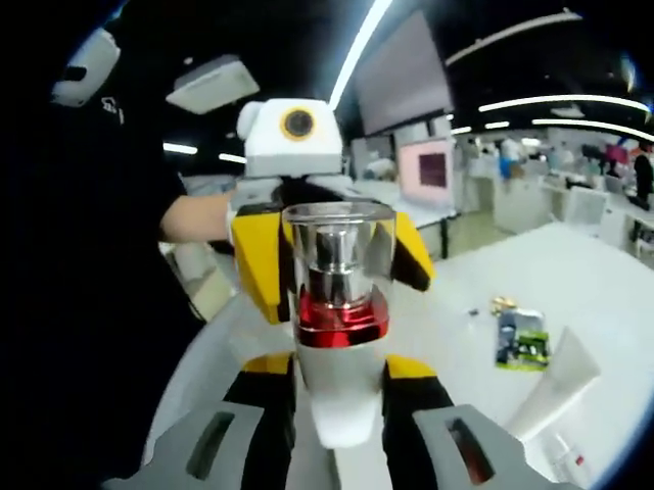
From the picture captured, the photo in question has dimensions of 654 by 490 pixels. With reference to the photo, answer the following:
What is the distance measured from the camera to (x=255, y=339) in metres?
0.29

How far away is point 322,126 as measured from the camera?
144 mm

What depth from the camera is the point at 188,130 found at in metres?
2.62

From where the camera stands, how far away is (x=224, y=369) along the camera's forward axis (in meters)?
0.21

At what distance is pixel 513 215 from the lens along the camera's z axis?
205.2cm

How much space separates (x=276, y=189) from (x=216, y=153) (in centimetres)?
516.4

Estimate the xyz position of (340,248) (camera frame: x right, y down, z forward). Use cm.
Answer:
(0.0, -0.2, 6.7)

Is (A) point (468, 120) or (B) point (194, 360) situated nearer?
(B) point (194, 360)

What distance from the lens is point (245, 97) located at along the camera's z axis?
2.41 meters

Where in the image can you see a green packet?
(523, 339)

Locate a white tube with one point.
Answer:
(556, 393)

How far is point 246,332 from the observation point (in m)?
0.28

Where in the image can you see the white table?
(584, 276)

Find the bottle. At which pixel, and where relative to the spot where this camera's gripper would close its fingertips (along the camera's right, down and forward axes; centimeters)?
[339,297], offset (-1.1, -4.1, -5.6)

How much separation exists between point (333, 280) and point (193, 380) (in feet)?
0.76

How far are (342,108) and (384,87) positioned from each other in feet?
12.97

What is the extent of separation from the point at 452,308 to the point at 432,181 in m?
0.45

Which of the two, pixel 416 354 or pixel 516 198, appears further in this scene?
pixel 516 198

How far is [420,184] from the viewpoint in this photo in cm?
73.3

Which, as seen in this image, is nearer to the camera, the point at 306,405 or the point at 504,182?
the point at 306,405

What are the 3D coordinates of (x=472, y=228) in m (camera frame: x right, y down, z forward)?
(1.879, -0.379, 2.636)
